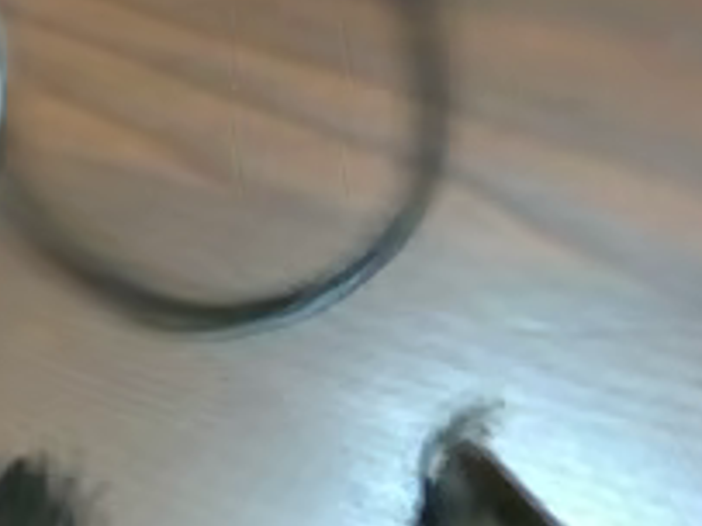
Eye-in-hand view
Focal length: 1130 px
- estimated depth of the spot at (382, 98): 25.4 centimeters
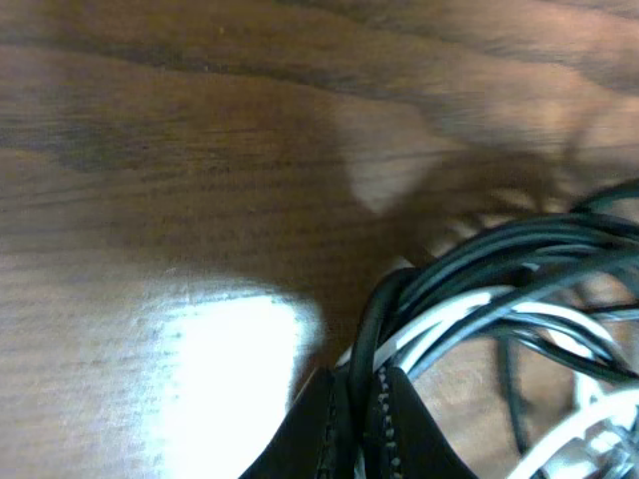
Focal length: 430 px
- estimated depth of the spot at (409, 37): 9.6 centimeters
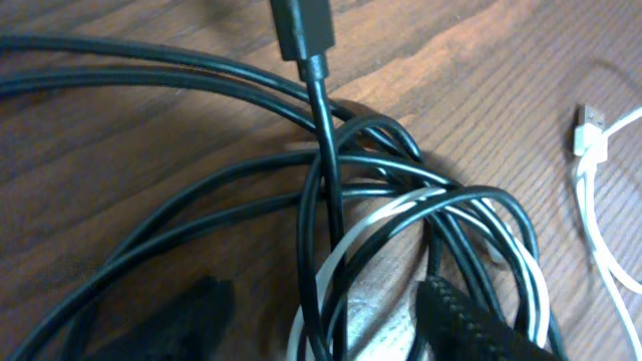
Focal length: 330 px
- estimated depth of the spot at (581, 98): 16.4 centimeters
